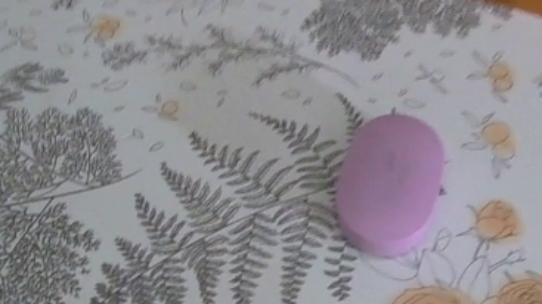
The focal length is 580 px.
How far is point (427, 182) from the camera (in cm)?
23.2
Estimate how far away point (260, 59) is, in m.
0.295
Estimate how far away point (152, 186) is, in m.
0.259
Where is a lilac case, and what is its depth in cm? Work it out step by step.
Pixel: (392, 170)
Endpoints: (368, 251), (410, 117)
Size in pixels = sqrt((410 - 368)^2 + (251 - 117)^2) = 140 px
Actual size: about 5.9 cm
Distance from the camera = focal length * actual size / size in pixels = 580 * 5.9 / 140 = 24.4 cm
